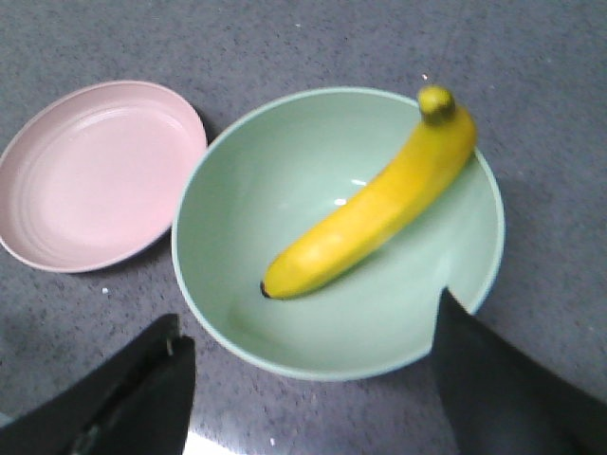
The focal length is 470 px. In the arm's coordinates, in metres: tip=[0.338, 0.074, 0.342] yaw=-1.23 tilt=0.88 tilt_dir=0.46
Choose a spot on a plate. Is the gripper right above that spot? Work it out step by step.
Plate: pixel (96, 170)
Spot straight below the gripper: (366, 430)
Offset right in the picture ≈ -0.232 m
Offset up in the picture ≈ 0.230 m
Picture right, in the arm's axes = (cos(yaw), sin(yaw)) = (cos(-1.23), sin(-1.23)) = (0.334, -0.942)
Picture up, in the arm's axes = (-sin(yaw), cos(yaw)) = (0.942, 0.334)
Move = offset right * picture right + offset up * picture up = -0.232 * (0.334, -0.942) + 0.230 * (0.942, 0.334) = (0.139, 0.295) m
Target = tip + move = (0.338, 0.074) + (0.139, 0.295) = (0.477, 0.369) m
Length of the move = sqrt(0.139^2 + 0.295^2) = 0.326 m
Lined up (within 0.02 m)? 0.326 >= 0.02, so no
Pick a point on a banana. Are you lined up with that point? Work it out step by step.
Banana: pixel (439, 147)
Spot straight below the gripper: (366, 430)
Offset right in the picture ≈ 0.061 m
Offset up in the picture ≈ 0.137 m
Picture right, in the arm's axes = (cos(yaw), sin(yaw)) = (cos(-1.23), sin(-1.23)) = (0.334, -0.942)
Picture up, in the arm's axes = (-sin(yaw), cos(yaw)) = (0.942, 0.334)
Move = offset right * picture right + offset up * picture up = 0.061 * (0.334, -0.942) + 0.137 * (0.942, 0.334) = (0.149, -0.012) m
Target = tip + move = (0.338, 0.074) + (0.149, -0.012) = (0.487, 0.062) m
Length of the move = sqrt(0.149^2 + (-0.012)^2) = 0.149 m
Lined up (within 0.02 m)? 0.149 >= 0.02, so no
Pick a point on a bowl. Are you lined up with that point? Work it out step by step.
Bowl: pixel (296, 156)
Spot straight below the gripper: (366, 430)
Offset right in the picture ≈ -0.033 m
Offset up in the picture ≈ 0.188 m
Picture right, in the arm's axes = (cos(yaw), sin(yaw)) = (cos(-1.23), sin(-1.23)) = (0.334, -0.942)
Picture up, in the arm's axes = (-sin(yaw), cos(yaw)) = (0.942, 0.334)
Move = offset right * picture right + offset up * picture up = -0.033 * (0.334, -0.942) + 0.188 * (0.942, 0.334) = (0.166, 0.094) m
Target = tip + move = (0.338, 0.074) + (0.166, 0.094) = (0.504, 0.168) m
Length of the move = sqrt(0.166^2 + 0.094^2) = 0.191 m
Lined up (within 0.02 m)? 0.191 >= 0.02, so no
